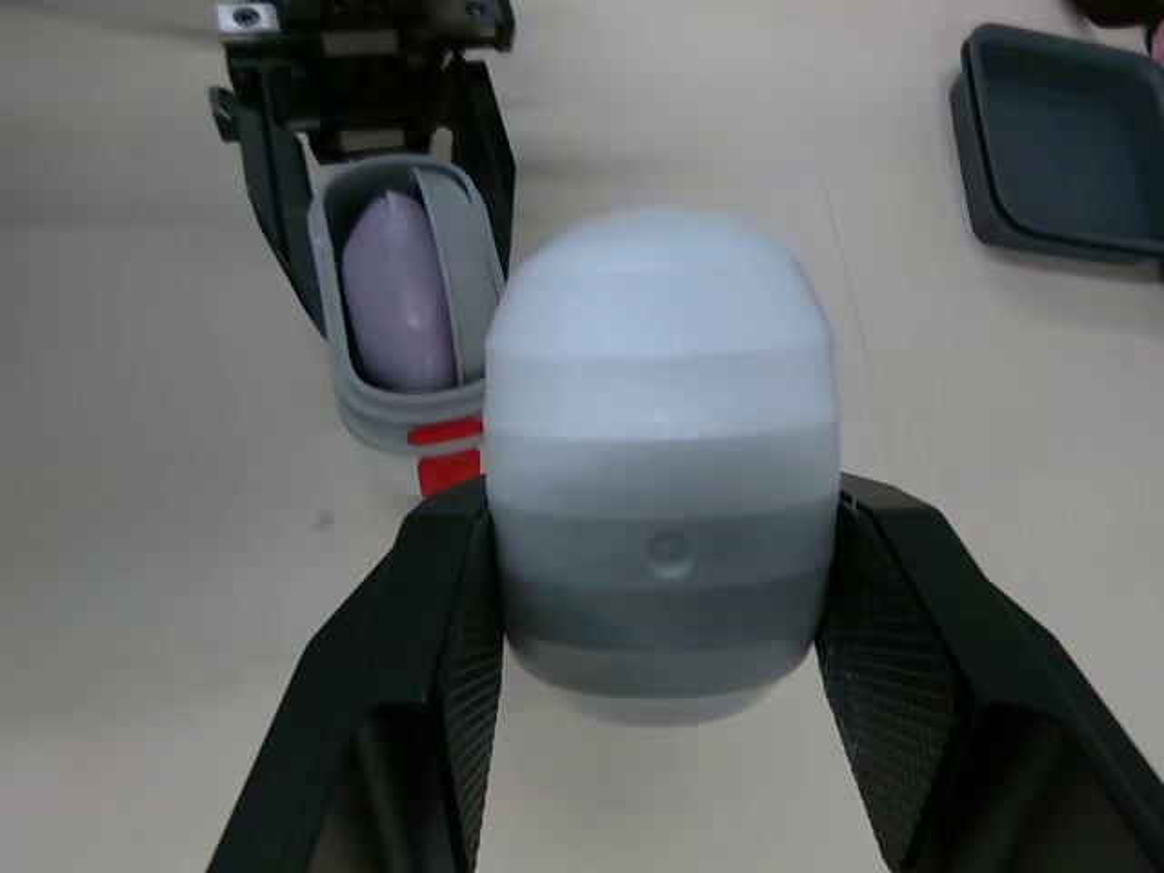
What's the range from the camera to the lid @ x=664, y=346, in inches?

~3.0 in

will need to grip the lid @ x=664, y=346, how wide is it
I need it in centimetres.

~4.0 cm

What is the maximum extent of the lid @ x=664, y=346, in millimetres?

~58 mm

